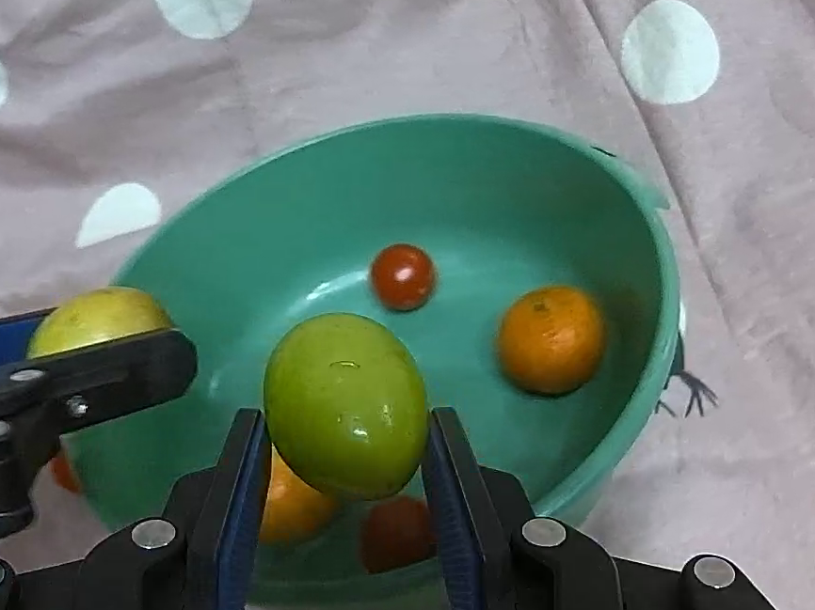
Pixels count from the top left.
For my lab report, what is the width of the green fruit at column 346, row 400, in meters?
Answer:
0.032 m
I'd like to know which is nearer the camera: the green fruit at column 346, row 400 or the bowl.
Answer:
the green fruit
